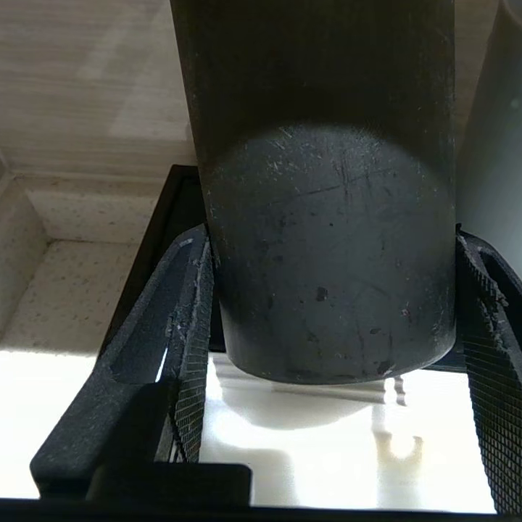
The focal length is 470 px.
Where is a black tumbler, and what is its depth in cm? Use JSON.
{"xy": [318, 75], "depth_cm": 8.5}
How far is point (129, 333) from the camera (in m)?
0.089
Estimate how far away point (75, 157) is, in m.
0.262
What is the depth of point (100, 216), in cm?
28.0
